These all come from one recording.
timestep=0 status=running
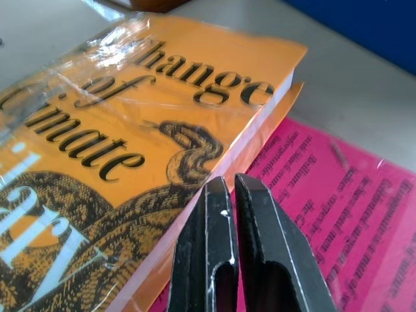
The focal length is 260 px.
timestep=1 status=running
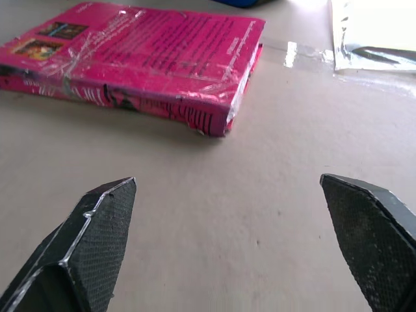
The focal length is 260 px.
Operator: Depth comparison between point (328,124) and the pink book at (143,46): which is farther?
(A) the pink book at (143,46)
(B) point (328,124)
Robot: A
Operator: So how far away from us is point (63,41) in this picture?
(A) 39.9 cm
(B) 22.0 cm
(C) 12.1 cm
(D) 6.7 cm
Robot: B
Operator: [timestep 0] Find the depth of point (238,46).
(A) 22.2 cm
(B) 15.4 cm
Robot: B
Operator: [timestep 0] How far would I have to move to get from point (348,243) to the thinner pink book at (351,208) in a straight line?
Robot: 1.7 cm.
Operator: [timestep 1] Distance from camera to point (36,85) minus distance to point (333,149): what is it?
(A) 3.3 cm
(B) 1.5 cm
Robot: A
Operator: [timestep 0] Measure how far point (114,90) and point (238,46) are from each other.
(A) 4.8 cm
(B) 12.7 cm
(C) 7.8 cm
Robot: C
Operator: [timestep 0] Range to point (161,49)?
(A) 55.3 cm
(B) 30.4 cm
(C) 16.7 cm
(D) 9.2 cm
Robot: C
